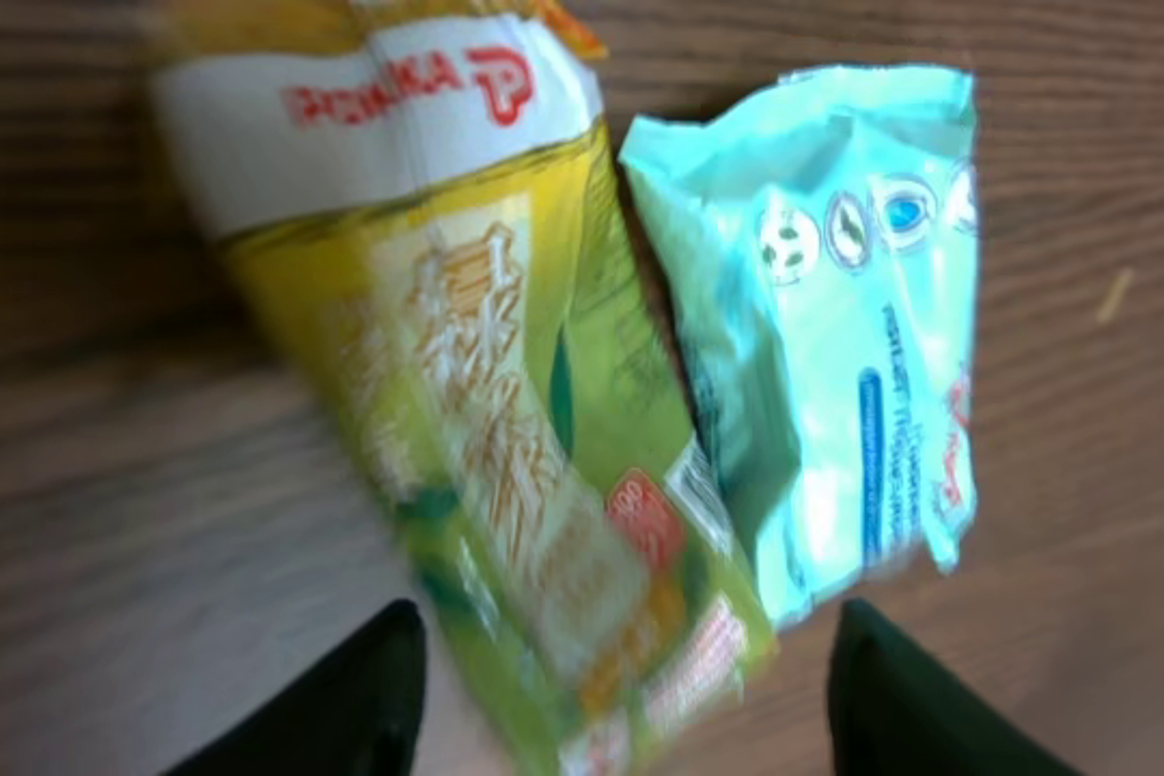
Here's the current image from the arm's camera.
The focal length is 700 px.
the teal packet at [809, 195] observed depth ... 5 inches
